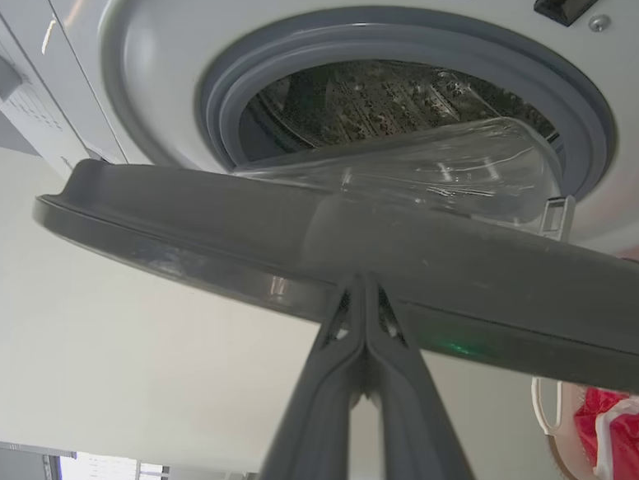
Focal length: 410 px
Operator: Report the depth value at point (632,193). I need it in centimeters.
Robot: I'd say 32.0 centimeters.
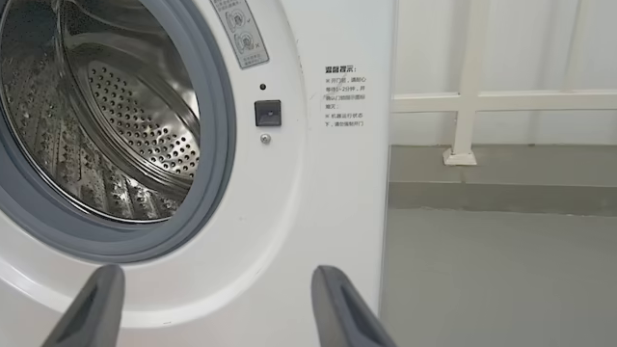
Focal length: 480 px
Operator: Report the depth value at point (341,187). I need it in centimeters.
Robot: I'd say 39.5 centimeters.
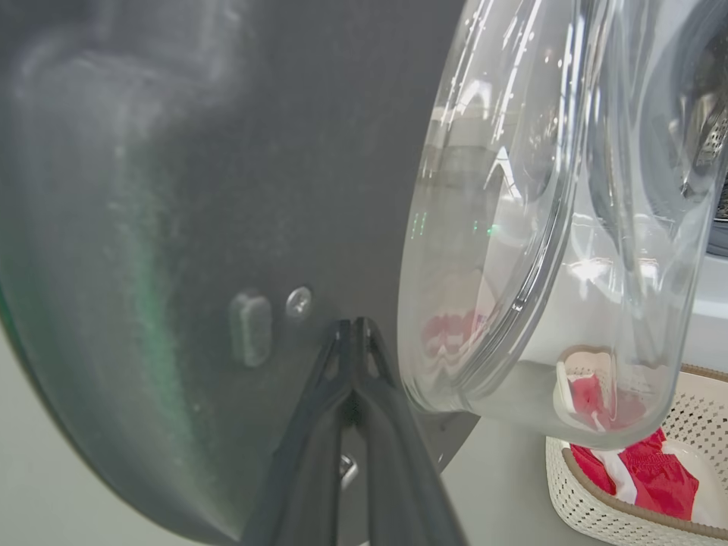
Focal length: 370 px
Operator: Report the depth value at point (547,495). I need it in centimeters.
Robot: I'd say 52.1 centimeters.
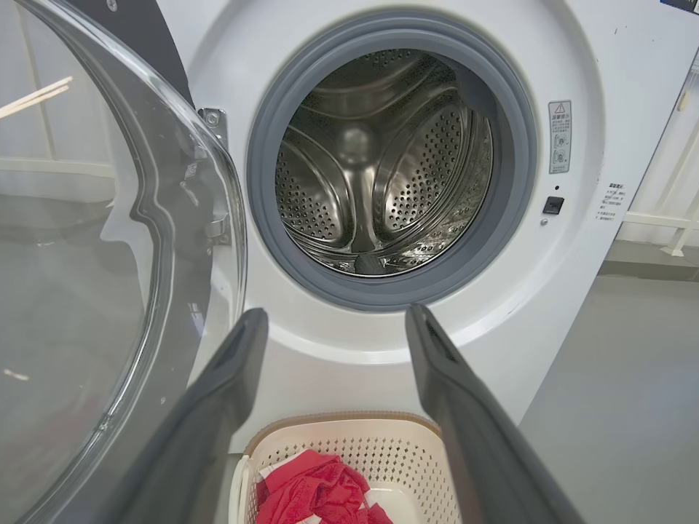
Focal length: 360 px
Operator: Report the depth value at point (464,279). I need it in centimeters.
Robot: I'd say 48.1 centimeters.
